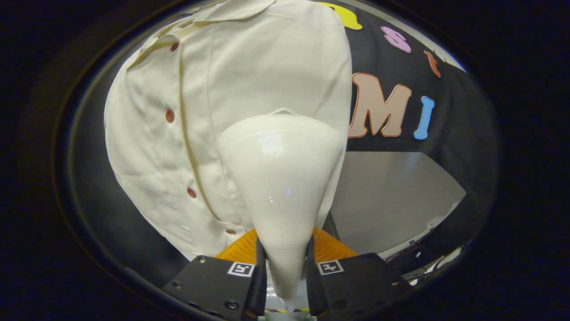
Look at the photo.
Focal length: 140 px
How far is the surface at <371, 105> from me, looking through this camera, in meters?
Somewhere near 0.444 m.

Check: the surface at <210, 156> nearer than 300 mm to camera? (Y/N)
Y

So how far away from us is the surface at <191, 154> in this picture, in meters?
Looks like 0.116 m.

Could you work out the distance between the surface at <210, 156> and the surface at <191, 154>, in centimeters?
2.3 cm

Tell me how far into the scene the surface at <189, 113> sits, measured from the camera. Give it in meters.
That's 0.099 m.

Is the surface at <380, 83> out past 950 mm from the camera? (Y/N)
N

